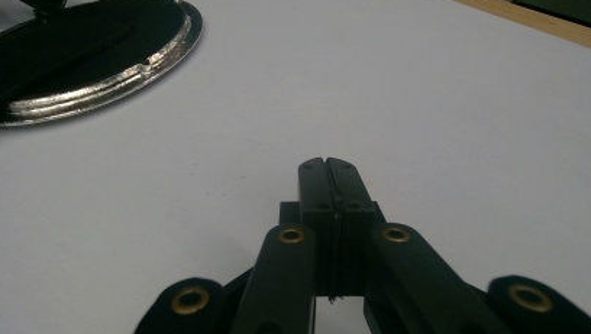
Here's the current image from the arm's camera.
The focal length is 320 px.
Query: So is the spot at <139, 74> further from the camera than 0.1 m, would you say? (yes/no)
Result: yes
Query: Say which is nearer to the lens: the spot at <383, 250> or the spot at <180, 28>.
Result: the spot at <383, 250>
Query: Need the closer of the spot at <67, 78> and the spot at <401, 221> to the camera.
Result: the spot at <401, 221>
Query: From the camera, how far is the spot at <568, 292>? Roughly is fine.
Result: about 0.14 m
Query: What's the range from the camera to the spot at <138, 129>? Roughly is fine.
Result: about 0.18 m
Query: Give the 3D distance separating the spot at <568, 292> and the spot at <138, 129>. Roughly is fine.
Result: about 0.23 m
